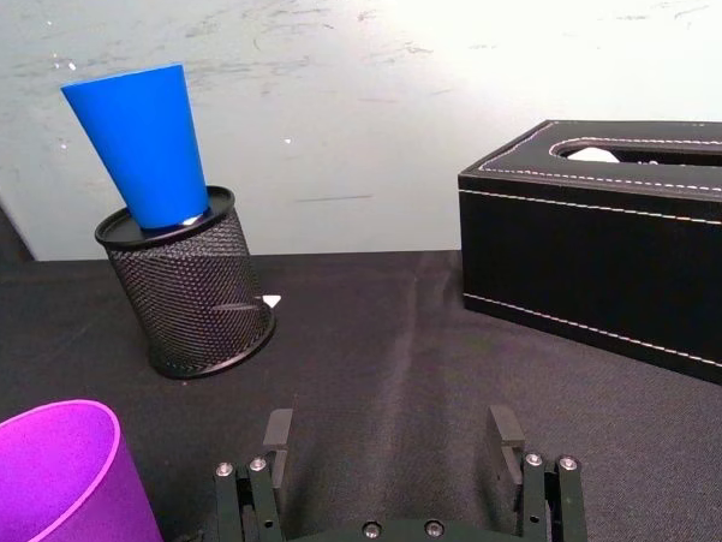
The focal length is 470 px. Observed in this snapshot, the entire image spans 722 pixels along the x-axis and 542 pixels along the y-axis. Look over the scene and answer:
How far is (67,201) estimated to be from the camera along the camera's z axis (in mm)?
840

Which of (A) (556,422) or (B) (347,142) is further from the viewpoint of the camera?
(B) (347,142)

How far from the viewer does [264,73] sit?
627 mm

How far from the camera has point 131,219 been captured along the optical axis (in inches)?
11.35

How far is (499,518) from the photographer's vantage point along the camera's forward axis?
18.8 cm

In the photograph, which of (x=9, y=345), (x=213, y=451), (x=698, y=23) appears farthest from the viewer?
(x=698, y=23)

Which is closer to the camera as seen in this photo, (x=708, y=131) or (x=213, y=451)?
(x=213, y=451)

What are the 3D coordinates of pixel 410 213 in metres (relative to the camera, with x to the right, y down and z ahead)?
(0.070, -0.082, 0.679)

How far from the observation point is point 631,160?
28.2 cm

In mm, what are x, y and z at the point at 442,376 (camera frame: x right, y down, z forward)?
(45, 59, 264)

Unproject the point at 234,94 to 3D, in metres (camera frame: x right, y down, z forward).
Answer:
(-0.175, -0.245, 0.653)

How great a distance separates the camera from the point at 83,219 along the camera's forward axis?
0.852 meters

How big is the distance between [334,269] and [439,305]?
10.7cm

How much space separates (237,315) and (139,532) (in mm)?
152

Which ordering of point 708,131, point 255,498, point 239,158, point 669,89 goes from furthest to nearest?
point 239,158, point 669,89, point 708,131, point 255,498

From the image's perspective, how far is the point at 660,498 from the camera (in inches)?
7.28

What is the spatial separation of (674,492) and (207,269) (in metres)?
0.245

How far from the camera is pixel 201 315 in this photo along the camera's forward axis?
0.920 feet

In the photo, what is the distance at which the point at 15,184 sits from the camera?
2.797 feet

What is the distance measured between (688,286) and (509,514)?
0.132m

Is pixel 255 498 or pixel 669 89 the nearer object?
pixel 255 498

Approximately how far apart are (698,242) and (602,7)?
0.409 metres

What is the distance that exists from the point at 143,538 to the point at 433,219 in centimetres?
57.0
